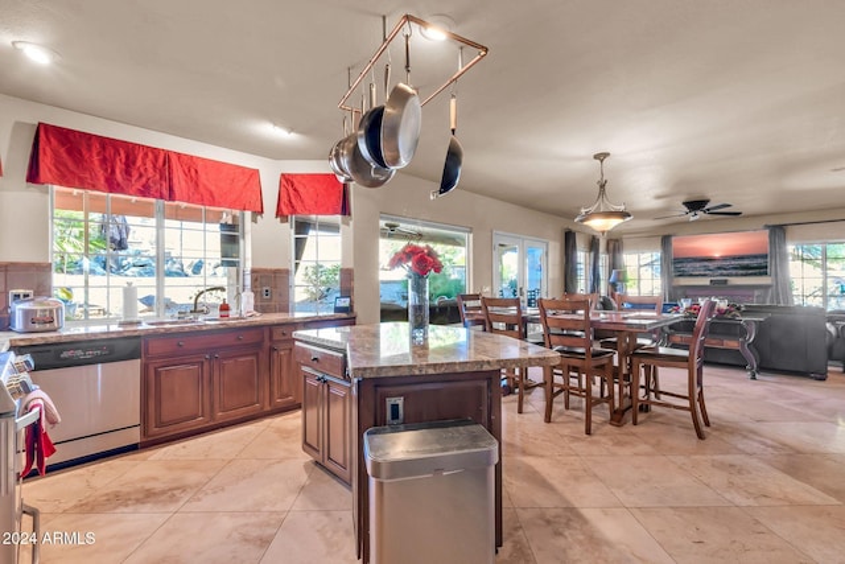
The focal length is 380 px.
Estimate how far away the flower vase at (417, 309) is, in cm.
208.4
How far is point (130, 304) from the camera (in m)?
3.049
